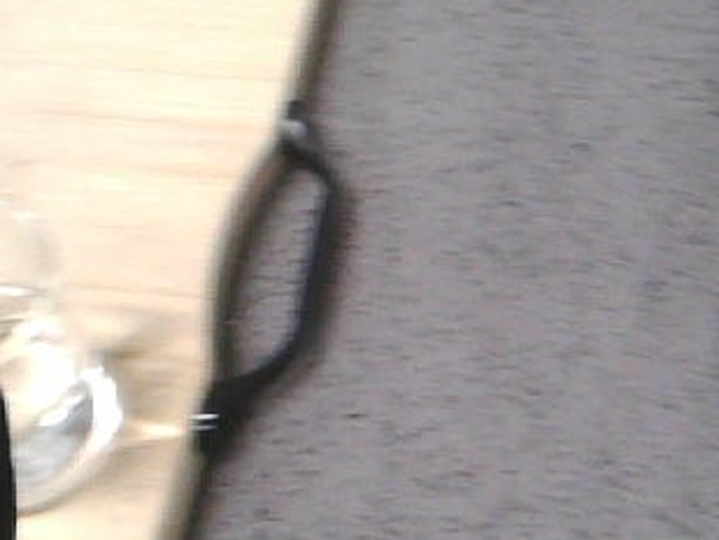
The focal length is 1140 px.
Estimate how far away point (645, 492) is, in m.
0.277
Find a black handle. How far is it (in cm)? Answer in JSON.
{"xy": [231, 394], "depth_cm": 28.2}
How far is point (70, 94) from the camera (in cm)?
34.8
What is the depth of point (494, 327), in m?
0.309
